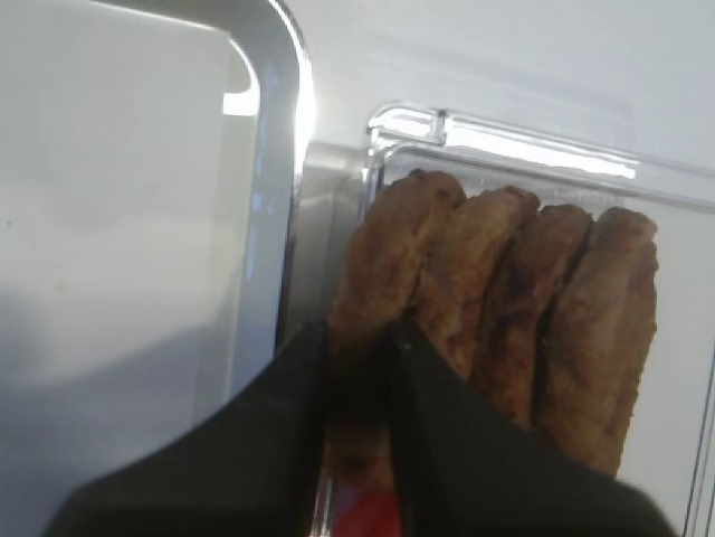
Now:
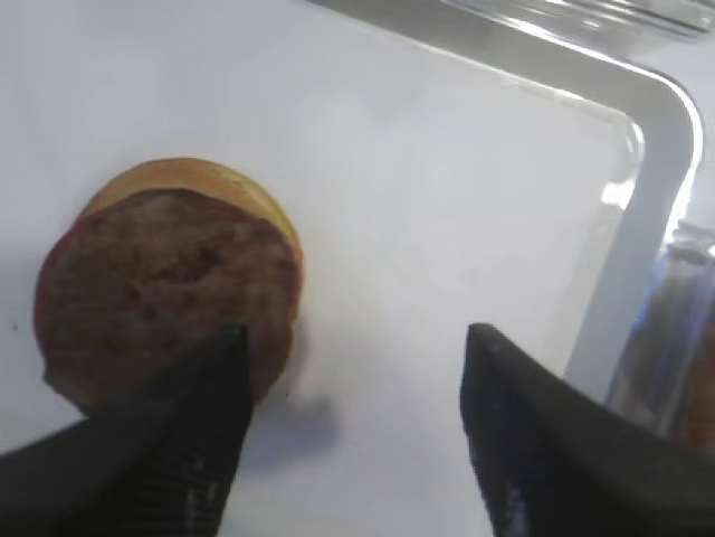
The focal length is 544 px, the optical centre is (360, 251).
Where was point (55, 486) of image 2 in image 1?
on the gripper
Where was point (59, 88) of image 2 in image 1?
out of view
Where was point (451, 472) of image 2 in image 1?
out of view
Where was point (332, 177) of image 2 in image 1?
out of view
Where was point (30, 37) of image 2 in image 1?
out of view
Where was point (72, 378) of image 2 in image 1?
out of view
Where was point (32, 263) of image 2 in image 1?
out of view
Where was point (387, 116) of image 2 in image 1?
out of view
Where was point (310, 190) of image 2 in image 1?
out of view
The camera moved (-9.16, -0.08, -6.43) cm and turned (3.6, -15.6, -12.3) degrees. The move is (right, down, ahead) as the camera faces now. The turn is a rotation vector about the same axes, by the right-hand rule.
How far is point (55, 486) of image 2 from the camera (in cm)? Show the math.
Match in image 1: it moves with the camera, so can't triangulate
Depth by eye ~ 5.6 cm
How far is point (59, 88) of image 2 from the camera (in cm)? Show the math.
Match in image 1: out of view, so can't triangulate
Depth by eye ~ 22.3 cm
